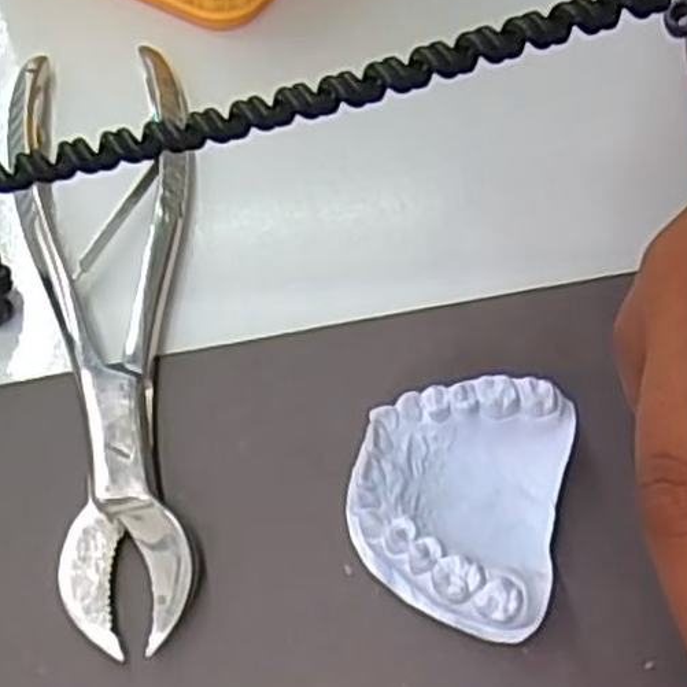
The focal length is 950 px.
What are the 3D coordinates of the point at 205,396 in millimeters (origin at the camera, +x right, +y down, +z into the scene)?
(-38, 14, 262)

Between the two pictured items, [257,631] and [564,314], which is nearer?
[257,631]

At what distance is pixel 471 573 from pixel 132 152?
0.126m

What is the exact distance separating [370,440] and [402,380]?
1.32 inches

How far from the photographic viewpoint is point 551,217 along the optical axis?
30.3cm

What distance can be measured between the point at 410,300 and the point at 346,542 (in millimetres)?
78

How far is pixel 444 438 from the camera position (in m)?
0.247

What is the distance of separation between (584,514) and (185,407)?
110mm

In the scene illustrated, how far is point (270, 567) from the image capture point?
0.239m

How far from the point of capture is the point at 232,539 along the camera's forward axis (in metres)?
0.241

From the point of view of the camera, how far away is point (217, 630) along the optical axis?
23.1 centimetres

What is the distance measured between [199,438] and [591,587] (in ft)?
0.350

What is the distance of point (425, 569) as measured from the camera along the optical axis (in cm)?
22.2

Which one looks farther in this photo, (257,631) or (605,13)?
(257,631)

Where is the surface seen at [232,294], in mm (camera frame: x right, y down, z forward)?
(-33, -15, 281)

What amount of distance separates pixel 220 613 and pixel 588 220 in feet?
0.545

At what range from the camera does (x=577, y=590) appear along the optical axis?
9.33 inches

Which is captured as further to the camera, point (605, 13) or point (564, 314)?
point (564, 314)

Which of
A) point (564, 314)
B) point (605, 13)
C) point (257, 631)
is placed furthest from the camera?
point (564, 314)

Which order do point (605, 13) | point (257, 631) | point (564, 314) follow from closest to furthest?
1. point (605, 13)
2. point (257, 631)
3. point (564, 314)

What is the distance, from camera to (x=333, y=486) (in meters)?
0.249

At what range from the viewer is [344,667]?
0.228 metres

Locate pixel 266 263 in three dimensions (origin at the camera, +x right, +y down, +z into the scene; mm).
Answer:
(-23, -24, 287)
